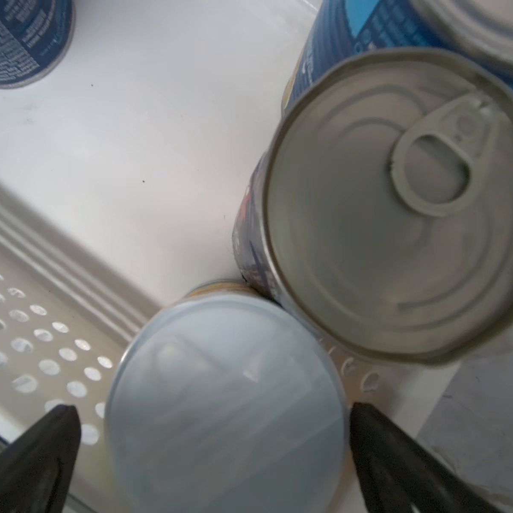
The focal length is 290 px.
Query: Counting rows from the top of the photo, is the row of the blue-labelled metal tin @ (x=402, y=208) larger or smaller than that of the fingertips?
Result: smaller
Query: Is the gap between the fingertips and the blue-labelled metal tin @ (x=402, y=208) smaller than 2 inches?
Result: no
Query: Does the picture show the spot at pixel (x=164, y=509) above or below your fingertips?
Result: below
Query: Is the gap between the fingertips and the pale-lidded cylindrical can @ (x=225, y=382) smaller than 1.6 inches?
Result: yes
